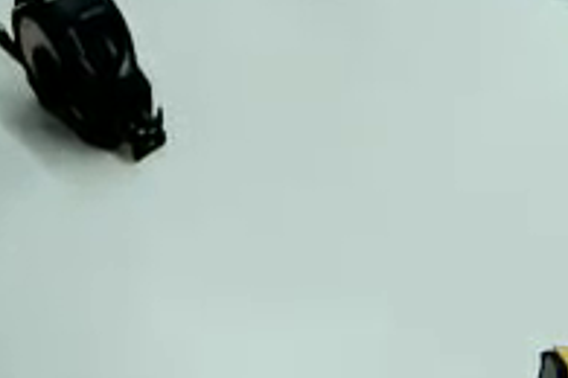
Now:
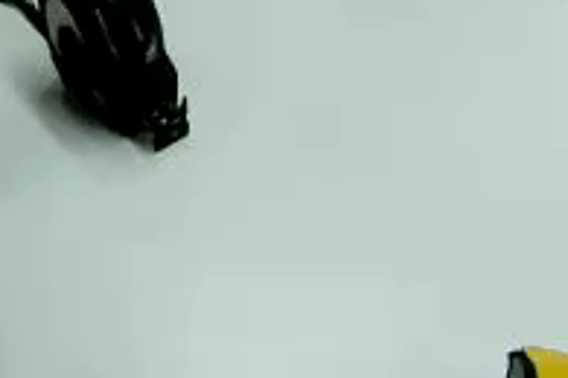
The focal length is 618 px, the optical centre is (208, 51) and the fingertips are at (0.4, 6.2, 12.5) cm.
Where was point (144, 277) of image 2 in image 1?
[133, 282]
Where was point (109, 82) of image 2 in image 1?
[85, 98]
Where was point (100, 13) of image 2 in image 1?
[74, 32]
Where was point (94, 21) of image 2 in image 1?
[69, 40]
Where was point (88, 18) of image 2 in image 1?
[63, 38]
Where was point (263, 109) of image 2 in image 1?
[236, 118]
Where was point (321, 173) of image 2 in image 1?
[296, 172]
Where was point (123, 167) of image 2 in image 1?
[103, 179]
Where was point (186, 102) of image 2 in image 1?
[161, 113]
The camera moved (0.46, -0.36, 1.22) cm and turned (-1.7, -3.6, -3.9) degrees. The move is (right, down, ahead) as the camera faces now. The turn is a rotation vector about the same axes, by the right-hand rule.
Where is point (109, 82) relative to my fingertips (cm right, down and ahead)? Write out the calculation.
Match in image 1: (85, 98)
Lens distortion: too large to triangulate
Depth ≈ 31.9 cm
Right of the camera = (x - centre x) · depth / focal length = (109 - 208) · 31.9 / 618 = -5.1 cm
Down from the camera = (y - centre y) · depth / focal length = (82 - 51) · 31.9 / 618 = 1.6 cm
Offset = (right, down, depth) - fingertips = (-5.1, 1.6, 31.9) - (0.4, 6.2, 12.5) = (-5.5, -4.6, 19.4) cm
Would the fingertips close on that exact spot? no
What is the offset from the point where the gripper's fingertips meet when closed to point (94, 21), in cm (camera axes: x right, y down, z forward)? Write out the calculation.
Match in image 1: (69, 40)
Lens distortion: too large to triangulate
Depth ≈ 30.8 cm
Right of the camera = (x - centre x) · depth / focal length = (94 - 208) · 30.8 / 618 = -5.7 cm
Down from the camera = (y - centre y) · depth / focal length = (21 - 51) · 30.8 / 618 = -1.5 cm
Offset = (right, down, depth) - fingertips = (-5.7, -1.5, 30.8) - (0.4, 6.2, 12.5) = (-6.1, -7.7, 18.3) cm
Would the fingertips close on that exact spot? no
